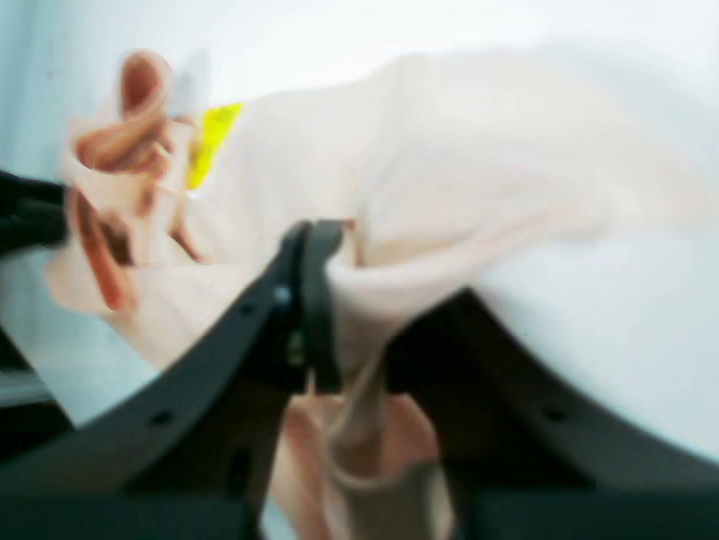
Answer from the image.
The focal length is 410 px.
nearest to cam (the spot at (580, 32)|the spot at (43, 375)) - the spot at (580, 32)
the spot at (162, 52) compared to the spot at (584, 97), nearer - the spot at (584, 97)
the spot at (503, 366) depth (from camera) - 0.069 m
